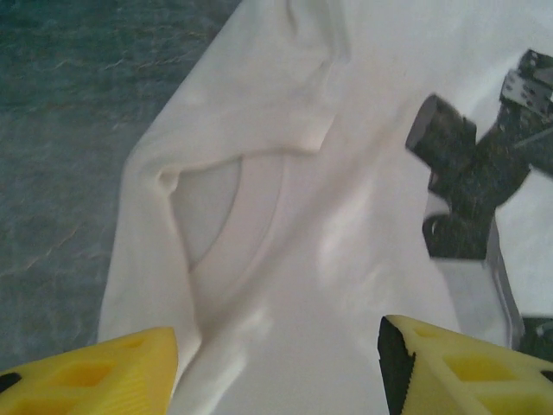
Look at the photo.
Point x=478, y=397 — depth? Measure in cm. Number only.

5.6

How much distance separates the camera from point x=536, y=44? Measure in cm. Number only.

20.1

Checking: how far is point x=298, y=151 from my camera right now? Measure in cm. Number only.

18.3

